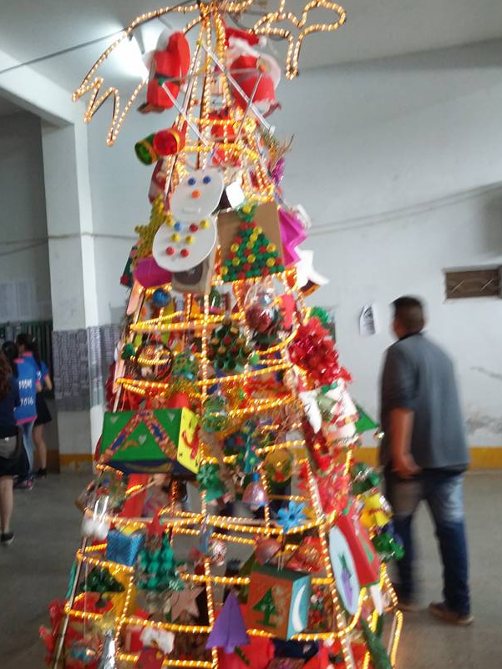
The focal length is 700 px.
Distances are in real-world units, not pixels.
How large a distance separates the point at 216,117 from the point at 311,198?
390 centimetres

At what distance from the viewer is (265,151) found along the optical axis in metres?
2.85

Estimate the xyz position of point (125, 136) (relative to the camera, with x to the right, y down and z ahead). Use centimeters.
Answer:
(-123, -194, 692)

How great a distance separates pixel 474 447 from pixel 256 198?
4350 millimetres

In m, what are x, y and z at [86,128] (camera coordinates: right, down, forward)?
(-1.64, -2.06, 7.04)

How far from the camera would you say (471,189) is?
621cm

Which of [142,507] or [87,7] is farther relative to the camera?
[87,7]

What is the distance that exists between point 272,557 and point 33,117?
242 inches

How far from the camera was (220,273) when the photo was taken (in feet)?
8.28

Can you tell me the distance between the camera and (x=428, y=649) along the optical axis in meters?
2.89

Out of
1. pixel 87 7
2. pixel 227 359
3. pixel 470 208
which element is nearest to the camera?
pixel 227 359

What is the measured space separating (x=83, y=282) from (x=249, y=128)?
444 cm

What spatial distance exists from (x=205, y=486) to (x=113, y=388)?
54 cm

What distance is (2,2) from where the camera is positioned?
16.2 ft

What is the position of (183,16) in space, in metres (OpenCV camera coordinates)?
(-0.52, -2.44, 5.47)

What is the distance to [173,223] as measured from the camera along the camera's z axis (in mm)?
2409

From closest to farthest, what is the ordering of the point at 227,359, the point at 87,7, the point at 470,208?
1. the point at 227,359
2. the point at 87,7
3. the point at 470,208

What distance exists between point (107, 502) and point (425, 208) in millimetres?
4680

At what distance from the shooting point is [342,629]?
2.23 meters

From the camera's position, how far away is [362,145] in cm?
642

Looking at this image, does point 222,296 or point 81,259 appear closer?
point 222,296

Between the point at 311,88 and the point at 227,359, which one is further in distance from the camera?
the point at 311,88

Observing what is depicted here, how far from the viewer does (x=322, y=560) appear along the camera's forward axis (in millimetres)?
2381
